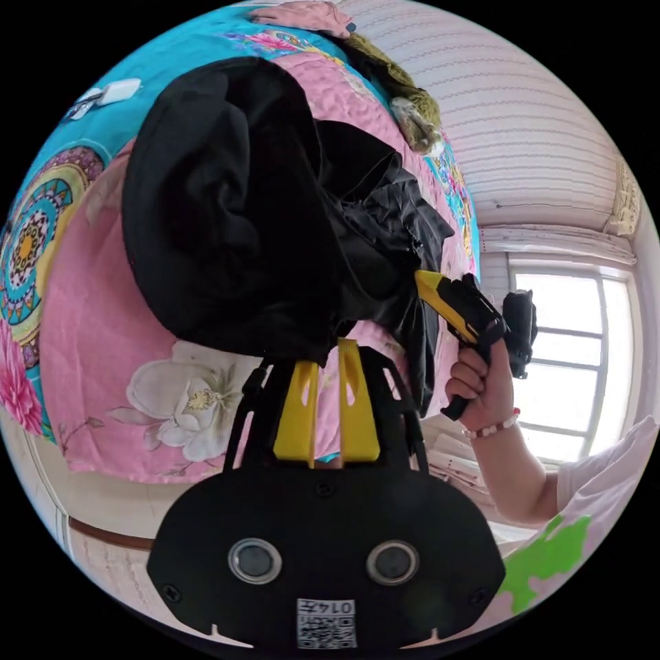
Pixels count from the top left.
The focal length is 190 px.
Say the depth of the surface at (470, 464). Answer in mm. Around 1190 millimeters.
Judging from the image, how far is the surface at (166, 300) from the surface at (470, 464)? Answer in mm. My estimate is 2053 millimeters.
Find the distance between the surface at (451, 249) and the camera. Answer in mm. Close to 553 millimeters.
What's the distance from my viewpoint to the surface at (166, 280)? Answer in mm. Roughly 87 millimeters.
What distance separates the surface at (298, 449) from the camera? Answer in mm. 62 millimeters or so.
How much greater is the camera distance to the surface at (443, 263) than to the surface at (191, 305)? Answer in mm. Just about 411 millimeters.
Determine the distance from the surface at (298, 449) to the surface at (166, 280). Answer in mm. 117 millimeters
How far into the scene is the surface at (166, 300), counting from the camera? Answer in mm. Somewhere near 90 millimeters.
